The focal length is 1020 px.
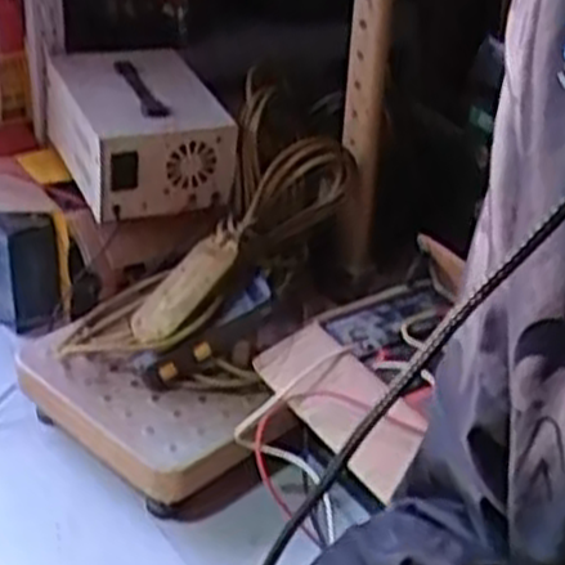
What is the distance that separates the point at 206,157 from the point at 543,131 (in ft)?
3.775

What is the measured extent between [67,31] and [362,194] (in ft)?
1.639

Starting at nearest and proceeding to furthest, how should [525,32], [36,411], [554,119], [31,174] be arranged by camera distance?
[554,119]
[525,32]
[36,411]
[31,174]

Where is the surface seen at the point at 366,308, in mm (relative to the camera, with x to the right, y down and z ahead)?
(104, 32, 1269)

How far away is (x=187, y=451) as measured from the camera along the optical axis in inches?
46.47

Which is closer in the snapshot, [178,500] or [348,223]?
[178,500]

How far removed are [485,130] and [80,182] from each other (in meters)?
0.606

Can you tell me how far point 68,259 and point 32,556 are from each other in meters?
0.432

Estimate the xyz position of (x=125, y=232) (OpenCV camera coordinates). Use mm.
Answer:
(-215, -69, 1426)

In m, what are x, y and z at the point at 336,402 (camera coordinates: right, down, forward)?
(0.060, 0.133, 1.138)

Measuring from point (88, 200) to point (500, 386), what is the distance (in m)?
1.218

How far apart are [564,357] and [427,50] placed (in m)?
1.432

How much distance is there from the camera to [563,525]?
0.936 feet

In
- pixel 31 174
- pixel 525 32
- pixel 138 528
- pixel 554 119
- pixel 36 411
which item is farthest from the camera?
pixel 31 174

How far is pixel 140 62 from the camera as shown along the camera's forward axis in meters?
1.517

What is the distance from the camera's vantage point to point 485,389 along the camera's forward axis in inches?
13.12

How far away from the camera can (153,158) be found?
1387mm

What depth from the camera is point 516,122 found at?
326 millimetres

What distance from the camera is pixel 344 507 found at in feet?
4.184

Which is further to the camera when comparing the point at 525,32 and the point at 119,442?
the point at 119,442

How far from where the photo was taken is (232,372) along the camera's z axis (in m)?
1.296

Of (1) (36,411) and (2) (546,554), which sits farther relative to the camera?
(1) (36,411)

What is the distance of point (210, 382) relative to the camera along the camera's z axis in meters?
1.288
